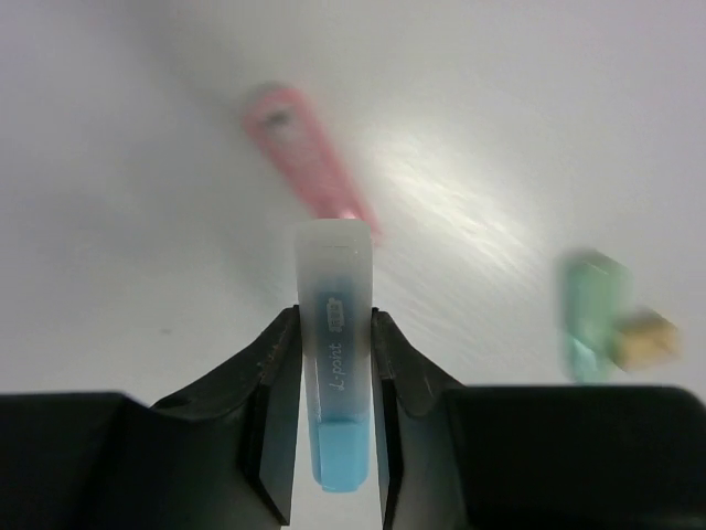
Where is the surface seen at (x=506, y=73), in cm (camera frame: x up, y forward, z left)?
(8.8, 19.7, -6.9)

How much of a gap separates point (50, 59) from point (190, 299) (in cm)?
12.1

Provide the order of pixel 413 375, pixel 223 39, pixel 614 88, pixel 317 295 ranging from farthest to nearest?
pixel 614 88, pixel 223 39, pixel 317 295, pixel 413 375

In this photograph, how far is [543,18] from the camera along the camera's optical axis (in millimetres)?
190

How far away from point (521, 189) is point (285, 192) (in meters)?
0.118

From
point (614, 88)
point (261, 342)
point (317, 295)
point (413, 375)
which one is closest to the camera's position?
point (413, 375)

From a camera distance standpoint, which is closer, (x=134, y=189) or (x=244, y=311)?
(x=134, y=189)

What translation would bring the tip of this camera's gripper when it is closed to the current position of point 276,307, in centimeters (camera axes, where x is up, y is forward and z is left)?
(-0.4, 8.1, 3.6)

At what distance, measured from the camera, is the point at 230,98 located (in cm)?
19.1

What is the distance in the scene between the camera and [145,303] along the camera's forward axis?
22.3 cm

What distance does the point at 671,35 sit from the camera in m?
0.198

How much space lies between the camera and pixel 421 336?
0.244 m

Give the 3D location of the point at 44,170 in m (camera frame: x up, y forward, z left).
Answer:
(0.043, 0.195, 0.143)

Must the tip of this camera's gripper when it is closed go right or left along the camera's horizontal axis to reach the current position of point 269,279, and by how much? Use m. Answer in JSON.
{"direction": "left", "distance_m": 0.039}

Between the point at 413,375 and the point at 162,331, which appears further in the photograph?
the point at 162,331

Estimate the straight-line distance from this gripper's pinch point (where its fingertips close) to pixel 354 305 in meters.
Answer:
0.018

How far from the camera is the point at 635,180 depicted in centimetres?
22.2

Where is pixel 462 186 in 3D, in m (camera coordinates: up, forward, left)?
(0.040, 0.215, -0.053)

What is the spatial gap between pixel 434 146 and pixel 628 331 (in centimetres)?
16.1

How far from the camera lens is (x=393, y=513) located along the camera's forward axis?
0.266 feet

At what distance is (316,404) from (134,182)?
0.135m

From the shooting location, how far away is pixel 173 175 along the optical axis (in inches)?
7.92

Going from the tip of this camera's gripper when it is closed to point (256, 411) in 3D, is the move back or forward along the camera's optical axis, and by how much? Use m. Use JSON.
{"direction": "back", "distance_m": 0.074}

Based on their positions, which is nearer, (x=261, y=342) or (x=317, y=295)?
(x=261, y=342)

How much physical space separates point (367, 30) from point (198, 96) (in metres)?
0.080

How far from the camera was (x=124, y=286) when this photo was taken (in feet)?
0.718

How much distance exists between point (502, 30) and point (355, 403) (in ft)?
0.559
